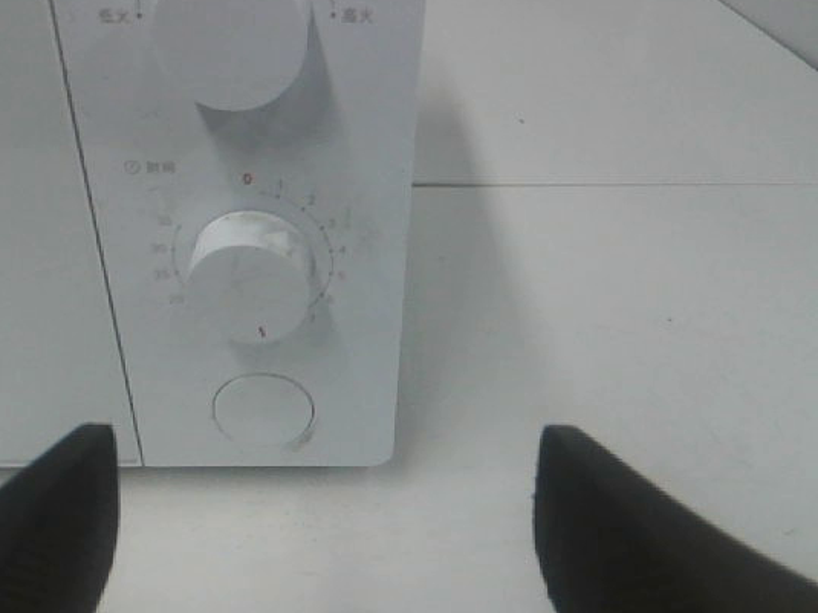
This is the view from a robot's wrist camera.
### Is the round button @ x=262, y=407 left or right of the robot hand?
That's left.

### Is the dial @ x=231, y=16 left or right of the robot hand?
That's left.

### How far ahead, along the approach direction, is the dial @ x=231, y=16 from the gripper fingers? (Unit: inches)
That'd be 3.3 inches.

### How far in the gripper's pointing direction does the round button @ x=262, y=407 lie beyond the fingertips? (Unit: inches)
5.2 inches ahead.

